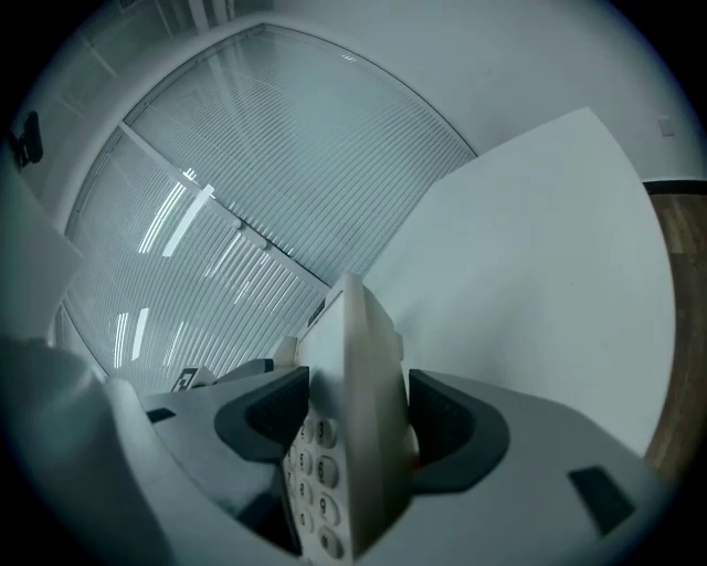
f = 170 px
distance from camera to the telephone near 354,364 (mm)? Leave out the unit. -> 73
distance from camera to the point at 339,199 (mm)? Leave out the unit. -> 558
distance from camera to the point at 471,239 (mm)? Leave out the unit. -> 240
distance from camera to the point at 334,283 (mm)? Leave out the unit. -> 571
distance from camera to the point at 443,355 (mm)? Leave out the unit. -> 166
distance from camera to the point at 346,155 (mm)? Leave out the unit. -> 553
